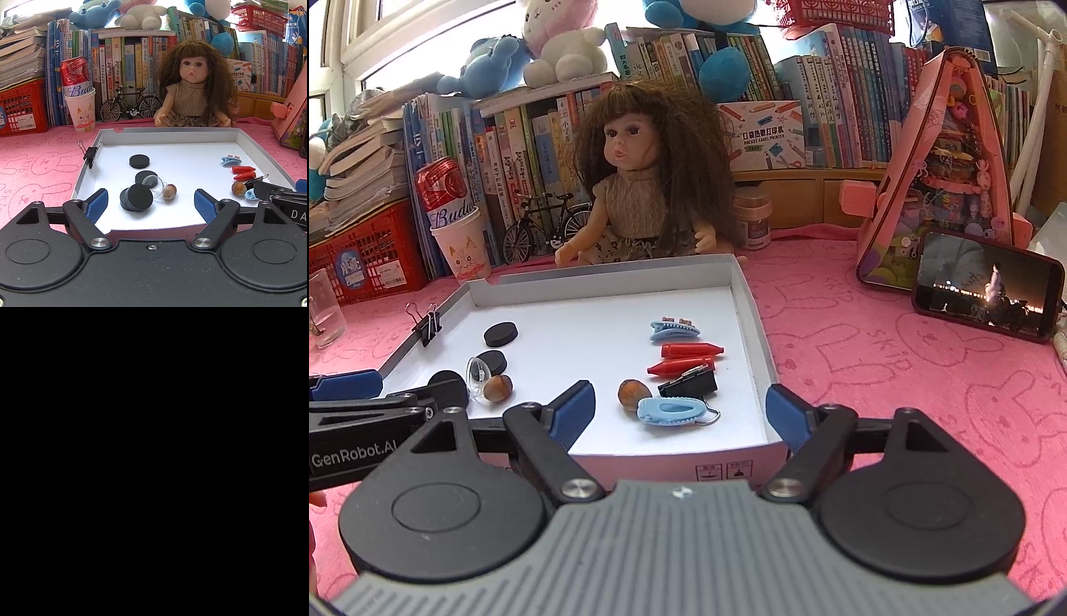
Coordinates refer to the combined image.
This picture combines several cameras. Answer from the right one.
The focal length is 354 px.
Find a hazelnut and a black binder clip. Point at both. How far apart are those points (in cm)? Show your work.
Hazelnut: pixel (632, 393), depth ~ 21.0 cm
Black binder clip: pixel (690, 383), depth ~ 21.5 cm
Difference across the image ~ 3.6 cm
Depth difference = 21.5 - 21.0 = 0.5 cm
Total distance = sqrt(difference across the image**2 + depth difference**2) = sqrt(3.6**2 + 0.5**2) = 3.6 cm
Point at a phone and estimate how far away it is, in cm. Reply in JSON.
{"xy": [987, 284], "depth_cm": 23.3}
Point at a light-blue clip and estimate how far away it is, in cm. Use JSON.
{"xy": [671, 410], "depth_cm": 20.0}
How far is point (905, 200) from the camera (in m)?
0.278
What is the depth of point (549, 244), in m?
0.490
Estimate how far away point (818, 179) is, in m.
0.449
